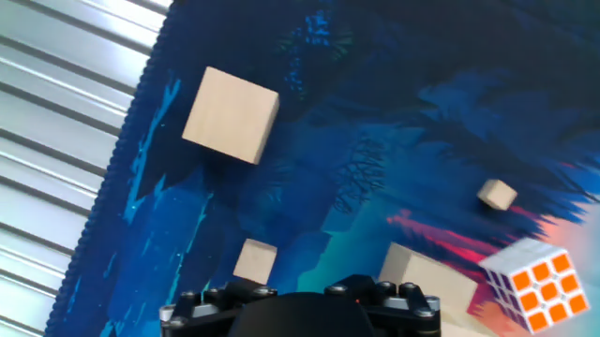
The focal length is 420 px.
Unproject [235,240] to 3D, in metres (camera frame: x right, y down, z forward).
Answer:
(-0.064, 0.062, 0.398)

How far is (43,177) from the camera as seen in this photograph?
38.9 centimetres

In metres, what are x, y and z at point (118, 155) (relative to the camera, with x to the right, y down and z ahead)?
(-0.171, -0.017, 0.392)

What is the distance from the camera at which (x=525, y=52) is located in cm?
41.1

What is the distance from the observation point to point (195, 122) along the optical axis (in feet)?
1.106

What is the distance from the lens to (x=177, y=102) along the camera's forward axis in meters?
0.395

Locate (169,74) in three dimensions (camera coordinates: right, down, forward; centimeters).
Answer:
(-12.5, -9.3, 39.4)

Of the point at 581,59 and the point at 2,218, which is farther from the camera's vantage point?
the point at 581,59

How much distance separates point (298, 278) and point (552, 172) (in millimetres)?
266

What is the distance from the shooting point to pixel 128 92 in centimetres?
39.3

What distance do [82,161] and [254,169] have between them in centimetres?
15.8

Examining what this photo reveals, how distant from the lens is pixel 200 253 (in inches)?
15.60

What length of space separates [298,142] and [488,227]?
0.201m

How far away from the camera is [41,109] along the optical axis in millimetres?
389

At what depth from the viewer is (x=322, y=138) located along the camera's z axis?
0.402 m

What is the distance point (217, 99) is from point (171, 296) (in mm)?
190

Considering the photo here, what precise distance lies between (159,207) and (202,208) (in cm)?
3.9

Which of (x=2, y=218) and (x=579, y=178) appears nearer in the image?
(x=2, y=218)

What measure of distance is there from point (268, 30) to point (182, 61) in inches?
3.36

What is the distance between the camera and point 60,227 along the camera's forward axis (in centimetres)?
39.0
